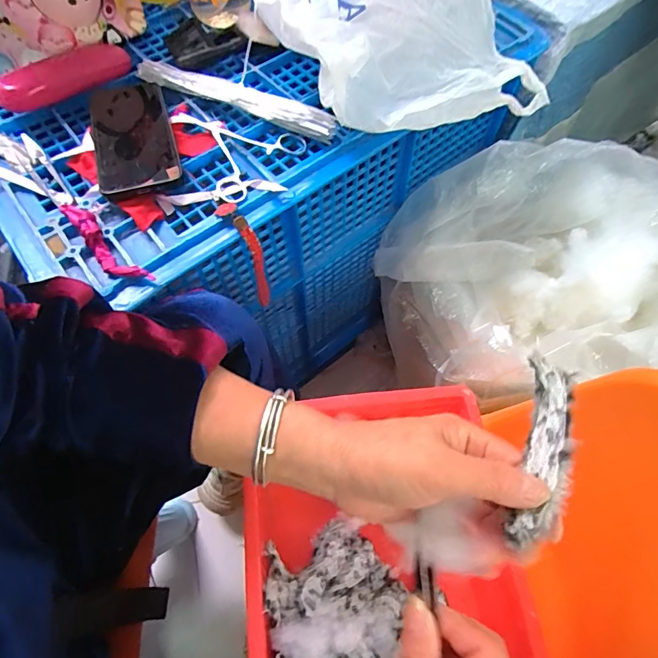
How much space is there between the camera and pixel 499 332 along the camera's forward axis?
1.772 ft

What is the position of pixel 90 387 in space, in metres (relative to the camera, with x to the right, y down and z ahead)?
(-0.157, 0.038, 0.286)

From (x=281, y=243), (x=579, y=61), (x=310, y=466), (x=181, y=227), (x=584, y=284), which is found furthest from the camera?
(x=579, y=61)

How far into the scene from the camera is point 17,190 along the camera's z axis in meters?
0.433

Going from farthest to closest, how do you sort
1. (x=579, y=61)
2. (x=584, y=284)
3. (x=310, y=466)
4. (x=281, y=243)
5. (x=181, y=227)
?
(x=579, y=61), (x=584, y=284), (x=281, y=243), (x=181, y=227), (x=310, y=466)

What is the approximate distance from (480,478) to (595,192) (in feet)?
1.691

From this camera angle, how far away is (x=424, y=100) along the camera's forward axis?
17.75 inches

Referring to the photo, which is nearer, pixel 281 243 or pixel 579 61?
pixel 281 243

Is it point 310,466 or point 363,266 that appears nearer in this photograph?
point 310,466

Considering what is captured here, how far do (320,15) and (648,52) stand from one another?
2.243 ft

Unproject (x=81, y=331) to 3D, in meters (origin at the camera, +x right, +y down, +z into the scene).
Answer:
(-0.166, 0.002, 0.293)

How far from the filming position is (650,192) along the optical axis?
57.1cm

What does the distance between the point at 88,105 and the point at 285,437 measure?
0.518 metres

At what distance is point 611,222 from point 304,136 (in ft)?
1.439

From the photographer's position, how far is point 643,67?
79.1 cm

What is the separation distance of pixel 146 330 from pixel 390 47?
14.81 inches

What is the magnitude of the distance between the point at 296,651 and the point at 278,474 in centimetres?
20.6

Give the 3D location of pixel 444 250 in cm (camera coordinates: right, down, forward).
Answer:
(14.3, -9.7, 53.9)

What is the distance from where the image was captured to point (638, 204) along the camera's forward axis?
58.5cm

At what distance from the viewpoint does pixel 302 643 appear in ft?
1.230

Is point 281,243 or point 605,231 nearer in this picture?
point 281,243

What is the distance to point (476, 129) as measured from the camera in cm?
61.0

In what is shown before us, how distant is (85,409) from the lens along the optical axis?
28.8 centimetres
